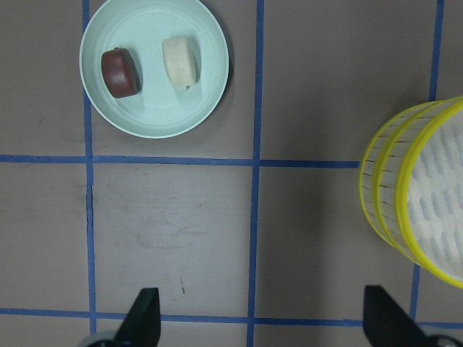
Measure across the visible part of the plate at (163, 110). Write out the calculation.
Real size ≈ 19.7 cm
Edge pixels: (80, 69), (228, 69)
Size in pixels = 228 − 80 = 148 px
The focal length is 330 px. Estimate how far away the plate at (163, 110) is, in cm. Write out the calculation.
Distance = focal length × real size ÷ size in pixels = 330 × 19.7 ÷ 148 = 43.9 cm
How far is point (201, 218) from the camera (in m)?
0.489
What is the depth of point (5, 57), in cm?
47.1
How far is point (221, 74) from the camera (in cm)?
45.0
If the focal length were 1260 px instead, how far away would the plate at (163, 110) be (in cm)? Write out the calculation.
Distance = focal length × real size ÷ size in pixels = 1260 × 19.7 ÷ 148 = 167.7 cm
